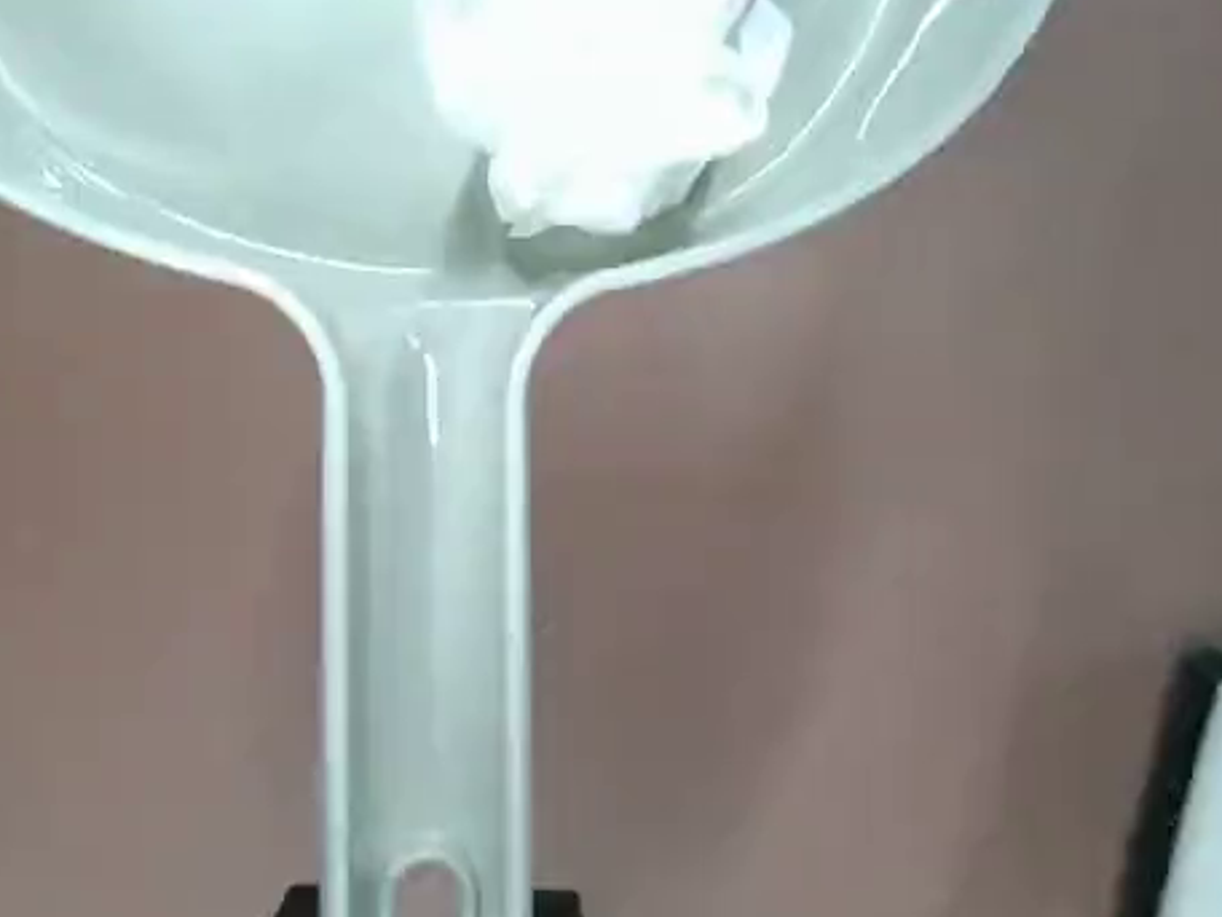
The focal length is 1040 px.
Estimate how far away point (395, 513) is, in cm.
15.6
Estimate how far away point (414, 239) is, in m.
0.19
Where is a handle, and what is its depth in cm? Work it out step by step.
Location: (424, 524)
Opposite edges: (325, 765), (526, 765)
Span in the image = 526 - 325 = 201 px
Real span ≈ 2.8 cm
Depth = focal length × real span / span in the image = 1040 × 2.8 / 201 = 14.5 cm
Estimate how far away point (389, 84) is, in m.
0.20
